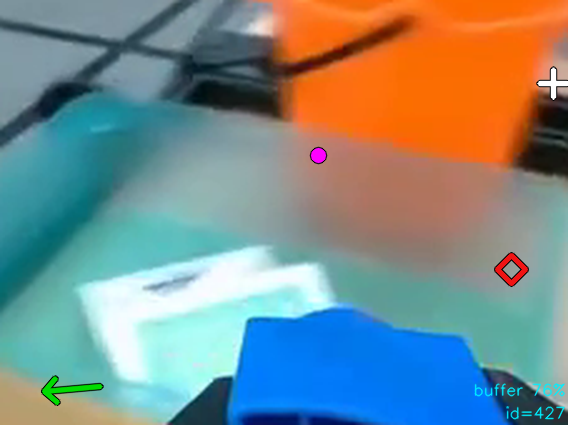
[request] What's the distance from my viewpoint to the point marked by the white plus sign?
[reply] The point marked by the white plus sign has a depth from the camera of 57.9 cm.
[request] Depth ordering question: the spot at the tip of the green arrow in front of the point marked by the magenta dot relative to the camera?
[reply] Yes.
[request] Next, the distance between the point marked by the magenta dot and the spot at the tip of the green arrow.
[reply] The actual distance between the point marked by the magenta dot and the spot at the tip of the green arrow is close to 19.1 cm.
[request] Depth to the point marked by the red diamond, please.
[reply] The range from the camera to the point marked by the red diamond is 38.5 cm.
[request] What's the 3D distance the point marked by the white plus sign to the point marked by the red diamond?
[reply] The straight-line distance between the point marked by the white plus sign and the point marked by the red diamond is 24.2 cm.
